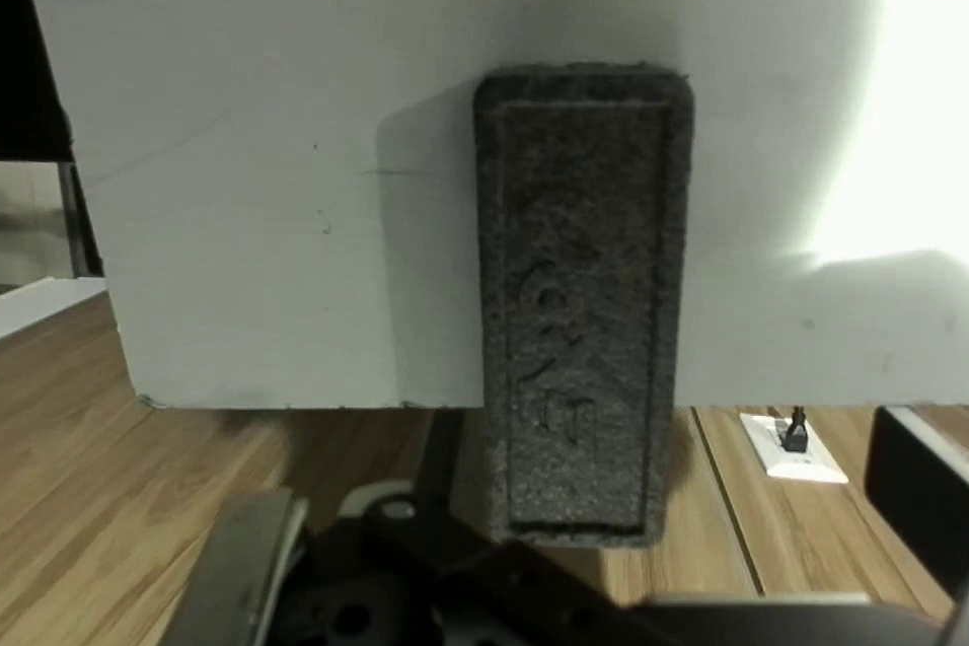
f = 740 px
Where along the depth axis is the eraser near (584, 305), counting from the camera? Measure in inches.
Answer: 6.6 in
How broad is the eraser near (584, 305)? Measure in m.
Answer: 0.045 m
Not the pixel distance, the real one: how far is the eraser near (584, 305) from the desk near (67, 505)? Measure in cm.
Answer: 63.7 cm
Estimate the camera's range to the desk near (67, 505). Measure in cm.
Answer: 63.5 cm
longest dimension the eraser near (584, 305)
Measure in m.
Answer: 0.114 m
